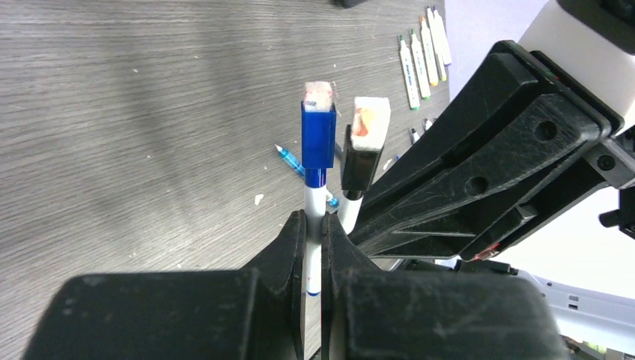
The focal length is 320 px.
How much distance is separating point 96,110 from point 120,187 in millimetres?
46

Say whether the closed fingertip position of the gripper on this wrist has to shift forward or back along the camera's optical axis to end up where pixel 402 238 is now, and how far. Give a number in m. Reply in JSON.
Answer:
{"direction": "forward", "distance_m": 0.023}

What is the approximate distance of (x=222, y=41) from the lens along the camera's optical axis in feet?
0.795

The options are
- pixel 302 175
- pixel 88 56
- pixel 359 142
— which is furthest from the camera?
pixel 302 175

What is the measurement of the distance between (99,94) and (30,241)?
0.280 feet

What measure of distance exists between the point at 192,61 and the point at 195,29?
0.075ft

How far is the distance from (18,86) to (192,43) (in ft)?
0.335

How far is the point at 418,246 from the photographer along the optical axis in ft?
0.597

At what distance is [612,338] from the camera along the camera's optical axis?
0.338 metres

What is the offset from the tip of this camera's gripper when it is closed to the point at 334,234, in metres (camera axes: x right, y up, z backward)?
(0.008, 0.000, 0.037)

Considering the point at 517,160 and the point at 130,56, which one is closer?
the point at 517,160

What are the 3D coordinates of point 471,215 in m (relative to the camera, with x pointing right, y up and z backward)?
(0.080, -0.017, -0.167)

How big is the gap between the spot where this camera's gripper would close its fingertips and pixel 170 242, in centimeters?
12.3

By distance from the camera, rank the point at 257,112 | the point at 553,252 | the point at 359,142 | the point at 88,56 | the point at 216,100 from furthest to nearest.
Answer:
1. the point at 553,252
2. the point at 257,112
3. the point at 216,100
4. the point at 88,56
5. the point at 359,142

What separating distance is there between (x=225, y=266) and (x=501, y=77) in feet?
0.731

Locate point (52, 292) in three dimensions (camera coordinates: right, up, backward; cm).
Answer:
(-14.2, -5.9, -17.1)

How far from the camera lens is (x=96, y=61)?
0.181 m

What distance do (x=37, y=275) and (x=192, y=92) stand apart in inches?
5.47

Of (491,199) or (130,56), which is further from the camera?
(130,56)

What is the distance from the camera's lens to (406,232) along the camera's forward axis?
6.46 inches

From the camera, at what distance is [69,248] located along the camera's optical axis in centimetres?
17.6

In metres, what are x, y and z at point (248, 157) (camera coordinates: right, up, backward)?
(-0.057, 0.020, -0.267)

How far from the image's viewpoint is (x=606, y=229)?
591mm

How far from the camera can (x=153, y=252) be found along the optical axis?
8.34 inches

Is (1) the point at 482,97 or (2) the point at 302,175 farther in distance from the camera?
(2) the point at 302,175

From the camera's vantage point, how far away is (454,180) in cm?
14.4

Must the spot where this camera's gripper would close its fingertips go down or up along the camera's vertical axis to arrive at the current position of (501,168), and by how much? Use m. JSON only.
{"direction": "up", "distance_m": 0.023}
